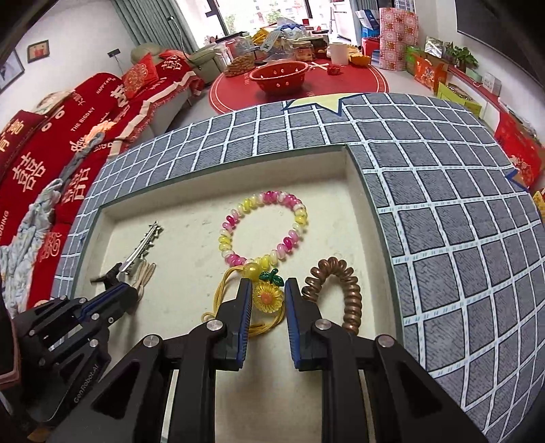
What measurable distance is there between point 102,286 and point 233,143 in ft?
0.768

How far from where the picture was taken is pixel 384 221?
0.468ft

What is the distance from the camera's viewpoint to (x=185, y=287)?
153 mm

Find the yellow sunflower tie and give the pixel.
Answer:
[268,298]

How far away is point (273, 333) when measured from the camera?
122 millimetres

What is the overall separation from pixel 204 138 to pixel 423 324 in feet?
1.054

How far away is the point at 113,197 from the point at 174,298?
9.32 inches

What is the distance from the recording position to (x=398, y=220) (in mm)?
139

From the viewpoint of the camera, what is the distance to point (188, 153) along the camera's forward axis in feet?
0.842

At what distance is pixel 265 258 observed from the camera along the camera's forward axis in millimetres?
141

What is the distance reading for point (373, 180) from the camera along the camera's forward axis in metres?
0.162

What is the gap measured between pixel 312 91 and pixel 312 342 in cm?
63.0

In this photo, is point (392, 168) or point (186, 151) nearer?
point (392, 168)

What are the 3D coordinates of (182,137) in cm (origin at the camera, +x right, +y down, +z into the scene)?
(-13.5, -15.3, 29.3)

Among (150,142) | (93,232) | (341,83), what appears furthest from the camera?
(341,83)

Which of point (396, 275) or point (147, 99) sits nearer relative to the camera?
point (396, 275)

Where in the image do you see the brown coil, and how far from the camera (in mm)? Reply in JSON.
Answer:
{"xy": [341, 290], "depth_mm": 126}

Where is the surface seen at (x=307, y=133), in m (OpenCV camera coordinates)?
(0.045, -0.112, 0.214)

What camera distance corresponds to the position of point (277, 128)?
232 mm
